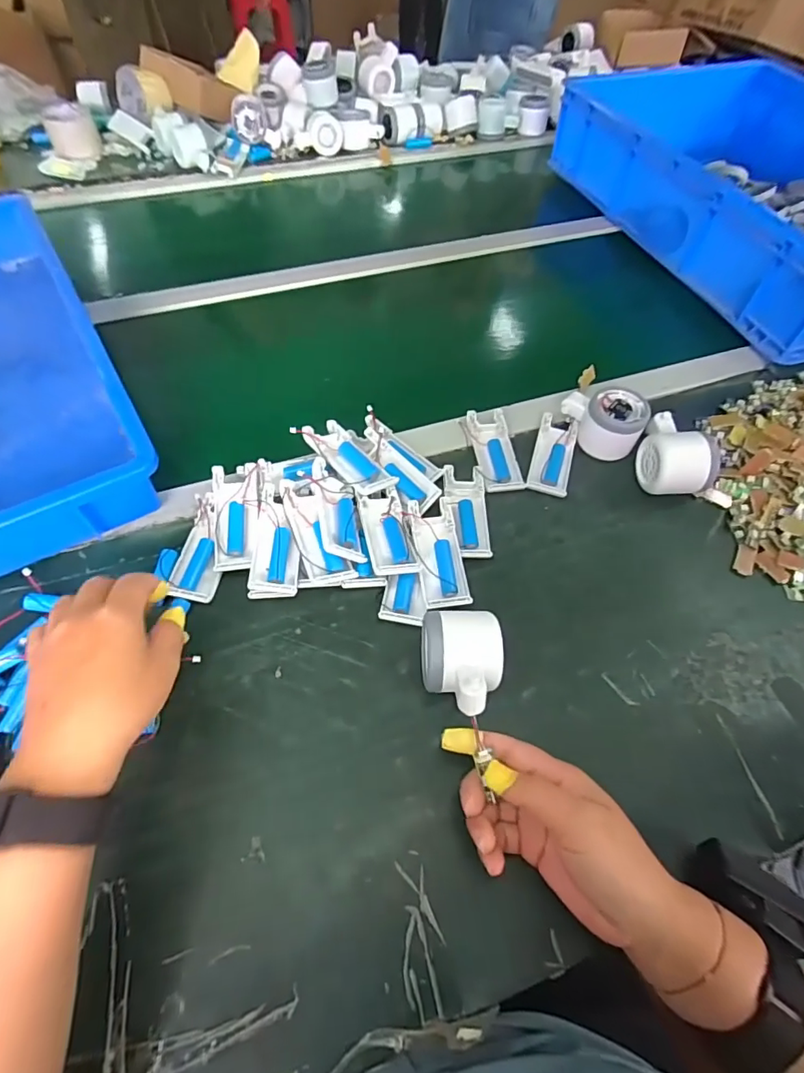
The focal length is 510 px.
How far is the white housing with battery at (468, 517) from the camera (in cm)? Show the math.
Endpoints: (452, 466), (463, 557)
Physical span ≈ 8.7 cm
Apparent span = √((463 - 452)² + (557 - 466)²) = 92 px
Depth = focal length · physical span / apparent span = 510 · 8.7 / 92 = 48.2 cm
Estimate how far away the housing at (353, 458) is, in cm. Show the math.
Endpoints: (307, 426), (372, 494)
Physical span ≈ 9.1 cm
Apparent span = √((372 - 307)² + (494 - 426)²) = 94 px
Depth = focal length · physical span / apparent span = 510 · 9.1 / 94 = 49.4 cm
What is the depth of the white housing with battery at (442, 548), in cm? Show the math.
Endpoints: (413, 502), (438, 608)
Physical span ≈ 9.7 cm
Apparent span = √((438 - 413)² + (608 - 502)²) = 109 px
Depth = focal length · physical span / apparent span = 510 · 9.7 / 109 = 45.4 cm
